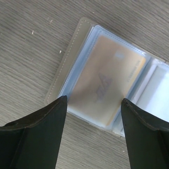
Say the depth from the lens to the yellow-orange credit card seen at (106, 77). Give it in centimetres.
15.1 cm
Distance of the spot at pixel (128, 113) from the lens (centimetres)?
11.6 cm
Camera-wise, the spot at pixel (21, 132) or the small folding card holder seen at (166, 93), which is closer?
the spot at pixel (21, 132)
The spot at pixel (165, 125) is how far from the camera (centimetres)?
7.3 cm
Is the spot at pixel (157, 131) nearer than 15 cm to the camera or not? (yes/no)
yes
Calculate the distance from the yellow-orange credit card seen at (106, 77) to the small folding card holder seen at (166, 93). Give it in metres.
0.072 m
